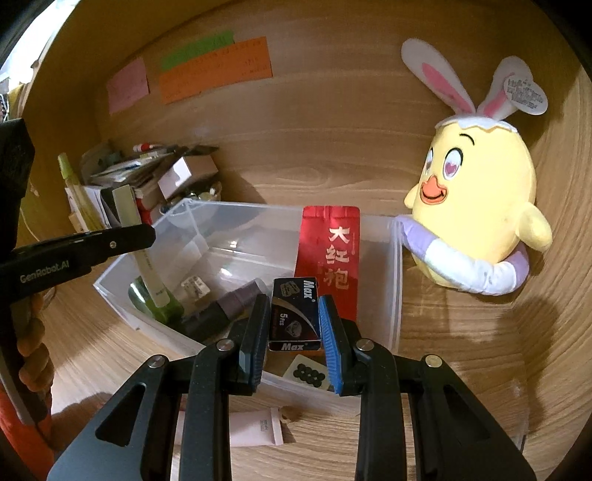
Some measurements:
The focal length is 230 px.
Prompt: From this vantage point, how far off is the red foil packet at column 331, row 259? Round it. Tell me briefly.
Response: About 19 cm.

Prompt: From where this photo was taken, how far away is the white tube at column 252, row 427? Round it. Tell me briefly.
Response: 12 cm.

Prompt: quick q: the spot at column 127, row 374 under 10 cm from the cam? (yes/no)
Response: No.

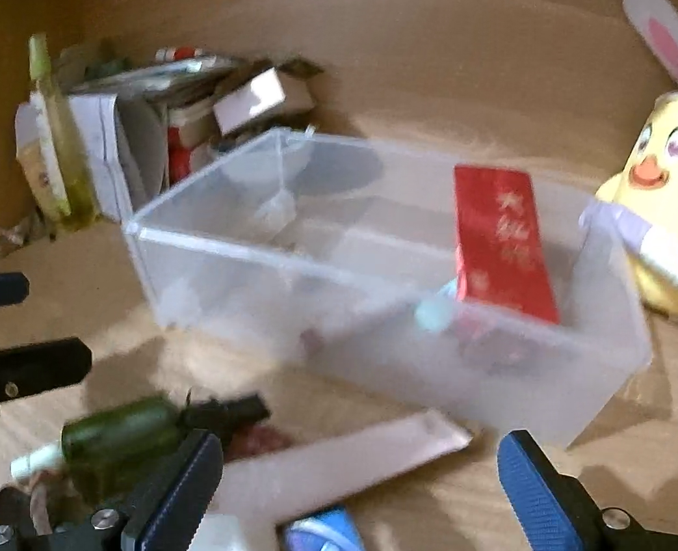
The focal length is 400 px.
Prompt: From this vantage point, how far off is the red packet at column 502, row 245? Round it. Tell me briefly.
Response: About 23 cm.

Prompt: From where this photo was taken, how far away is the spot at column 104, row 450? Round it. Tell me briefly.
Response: 13 cm.

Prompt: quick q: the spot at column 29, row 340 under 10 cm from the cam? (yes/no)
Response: No.

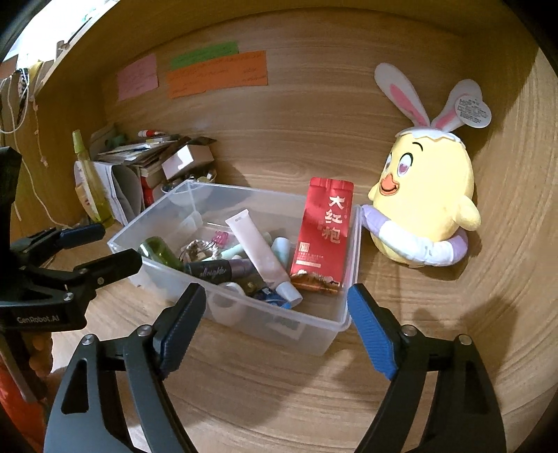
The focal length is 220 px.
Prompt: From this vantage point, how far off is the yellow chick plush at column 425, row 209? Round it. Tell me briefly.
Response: About 18 cm.

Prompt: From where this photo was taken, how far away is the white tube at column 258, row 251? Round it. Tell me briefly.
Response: 25 cm.

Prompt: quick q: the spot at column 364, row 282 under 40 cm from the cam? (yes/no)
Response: Yes.

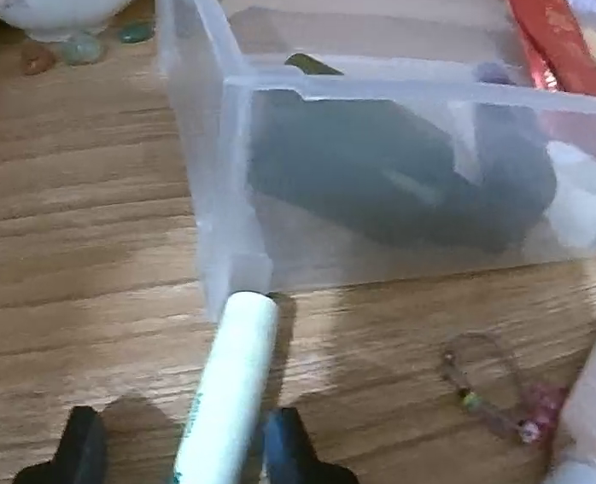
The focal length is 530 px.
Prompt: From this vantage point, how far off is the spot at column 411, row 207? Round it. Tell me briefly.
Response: About 14 cm.

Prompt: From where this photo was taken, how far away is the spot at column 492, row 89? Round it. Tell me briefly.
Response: 11 cm.

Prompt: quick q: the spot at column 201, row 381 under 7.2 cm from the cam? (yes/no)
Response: No.

